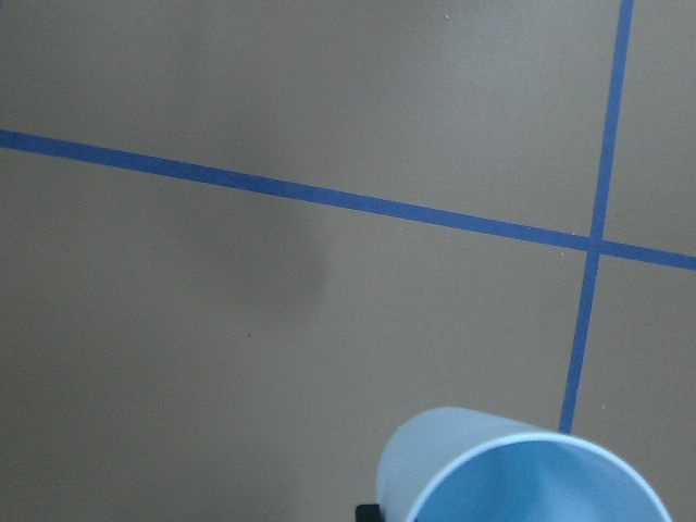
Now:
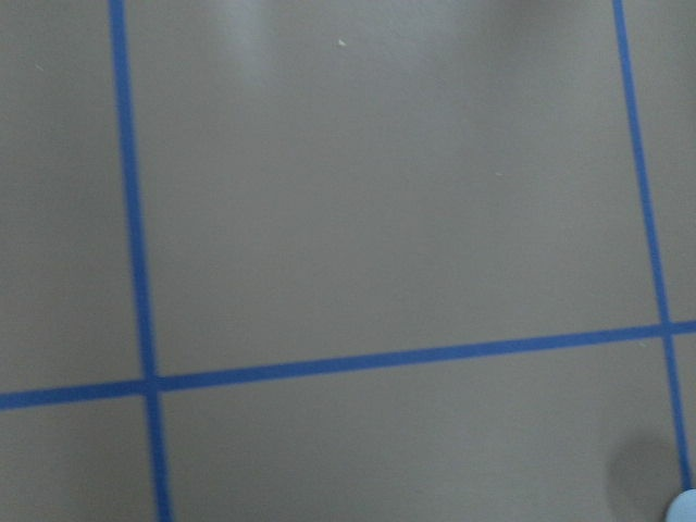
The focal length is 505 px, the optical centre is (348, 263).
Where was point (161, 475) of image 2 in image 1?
out of view
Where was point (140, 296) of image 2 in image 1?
out of view
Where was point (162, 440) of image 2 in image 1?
out of view
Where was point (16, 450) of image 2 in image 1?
out of view
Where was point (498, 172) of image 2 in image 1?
out of view
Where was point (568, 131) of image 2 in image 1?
out of view
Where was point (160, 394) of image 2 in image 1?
out of view
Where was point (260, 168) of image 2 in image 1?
out of view
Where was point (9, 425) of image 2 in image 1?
out of view
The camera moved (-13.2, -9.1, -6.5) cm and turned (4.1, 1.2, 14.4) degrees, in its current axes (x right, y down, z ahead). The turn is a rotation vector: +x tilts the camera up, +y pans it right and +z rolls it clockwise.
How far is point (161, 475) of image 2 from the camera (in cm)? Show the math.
In image 1: out of view, so can't triangulate
Estimated depth ≈ 33.8 cm
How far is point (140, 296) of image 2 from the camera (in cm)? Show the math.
In image 1: out of view, so can't triangulate
Estimated depth ≈ 34.5 cm
